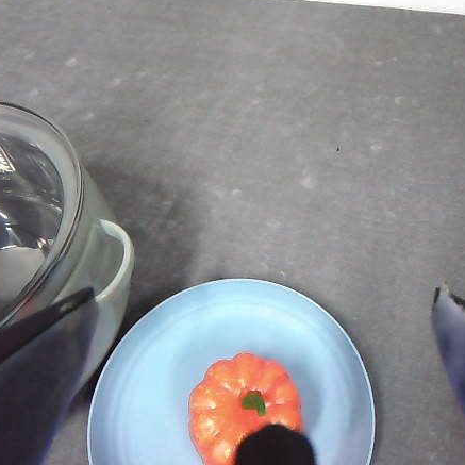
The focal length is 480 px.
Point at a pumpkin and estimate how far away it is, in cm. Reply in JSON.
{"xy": [244, 416], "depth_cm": 29.9}
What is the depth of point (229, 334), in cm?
38.9
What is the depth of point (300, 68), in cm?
59.5
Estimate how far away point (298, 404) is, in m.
0.311
